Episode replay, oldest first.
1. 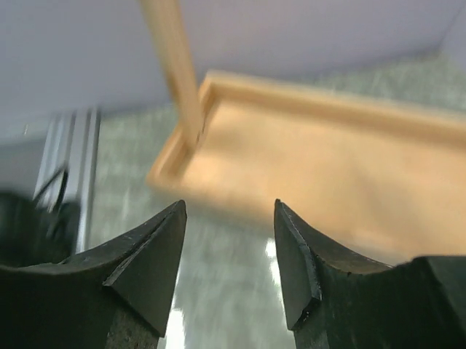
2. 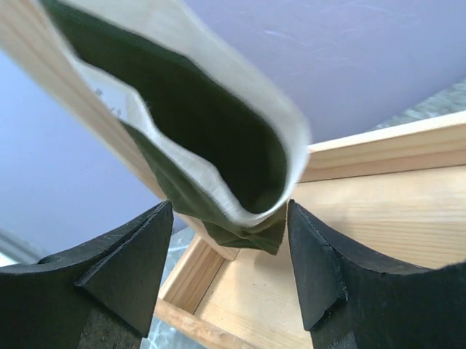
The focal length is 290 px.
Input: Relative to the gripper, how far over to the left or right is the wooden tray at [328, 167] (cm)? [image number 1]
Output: right 14.3 cm
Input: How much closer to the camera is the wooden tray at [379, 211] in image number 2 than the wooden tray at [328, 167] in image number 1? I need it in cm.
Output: 17.4 cm
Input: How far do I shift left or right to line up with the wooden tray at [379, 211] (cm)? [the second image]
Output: right 13.8 cm
